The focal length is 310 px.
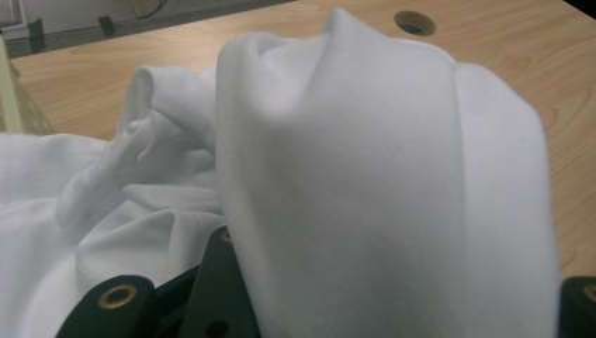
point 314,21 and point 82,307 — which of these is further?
point 314,21

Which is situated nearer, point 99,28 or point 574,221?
point 574,221

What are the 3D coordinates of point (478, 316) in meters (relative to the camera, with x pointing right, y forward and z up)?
(0.032, 0.054, -0.026)

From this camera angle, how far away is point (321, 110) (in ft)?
0.19

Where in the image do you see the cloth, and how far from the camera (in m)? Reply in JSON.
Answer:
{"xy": [366, 175], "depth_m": 0.056}

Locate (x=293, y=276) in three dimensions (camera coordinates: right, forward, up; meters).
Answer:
(-0.001, 0.063, -0.022)

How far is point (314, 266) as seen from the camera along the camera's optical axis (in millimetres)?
60

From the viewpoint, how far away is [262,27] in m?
0.31

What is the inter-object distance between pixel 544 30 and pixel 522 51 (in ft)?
0.22

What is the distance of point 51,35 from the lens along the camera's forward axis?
1.22 metres

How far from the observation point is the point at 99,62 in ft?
0.85

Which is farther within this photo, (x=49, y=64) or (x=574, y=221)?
(x=49, y=64)

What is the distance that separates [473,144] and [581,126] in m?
0.32

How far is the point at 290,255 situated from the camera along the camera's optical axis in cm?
6.3

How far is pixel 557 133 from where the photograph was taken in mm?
274

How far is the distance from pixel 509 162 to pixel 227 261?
0.07 m

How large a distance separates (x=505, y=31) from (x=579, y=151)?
0.17 metres

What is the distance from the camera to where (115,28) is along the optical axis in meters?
1.28
